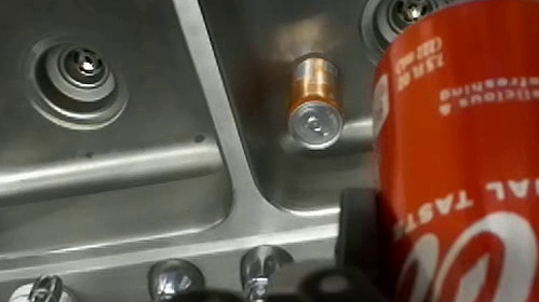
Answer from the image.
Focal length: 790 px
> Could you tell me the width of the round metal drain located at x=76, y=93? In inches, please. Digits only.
3.9
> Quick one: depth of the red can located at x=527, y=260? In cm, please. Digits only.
12.9
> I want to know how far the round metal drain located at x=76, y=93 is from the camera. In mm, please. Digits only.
893
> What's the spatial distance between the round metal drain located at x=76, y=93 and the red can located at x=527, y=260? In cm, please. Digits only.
84.6
